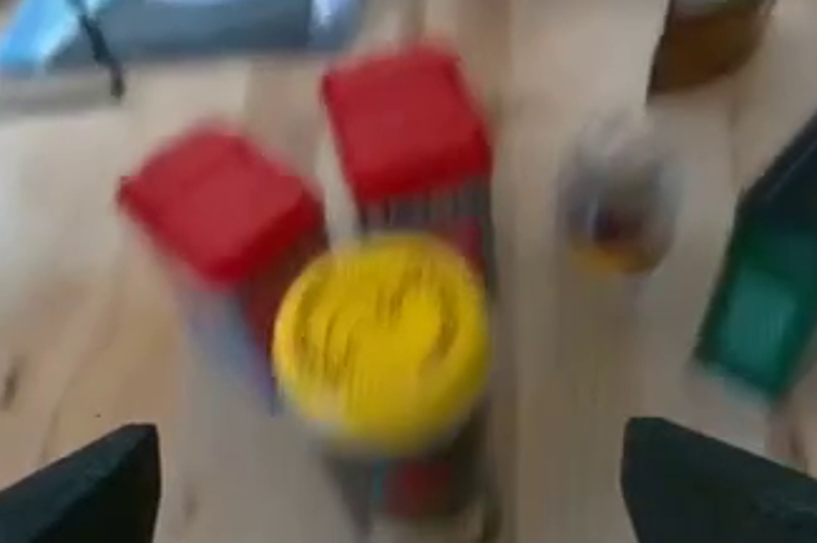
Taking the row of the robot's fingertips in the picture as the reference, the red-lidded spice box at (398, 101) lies above it.
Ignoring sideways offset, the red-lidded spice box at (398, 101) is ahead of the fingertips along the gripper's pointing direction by 17.4 centimeters.
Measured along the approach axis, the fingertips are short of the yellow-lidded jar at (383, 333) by 7.0 centimeters.
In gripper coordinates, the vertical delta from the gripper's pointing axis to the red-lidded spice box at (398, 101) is 3.0 centimeters up.
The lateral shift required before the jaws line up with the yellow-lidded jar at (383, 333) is 0.6 centimeters to the right.
